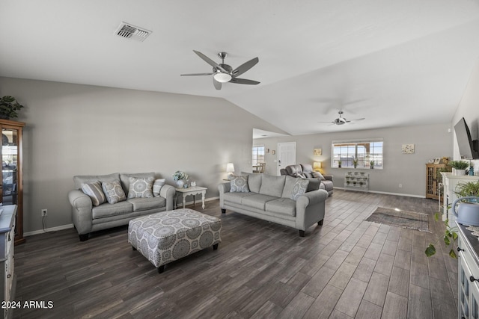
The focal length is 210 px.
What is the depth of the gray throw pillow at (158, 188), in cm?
424.6
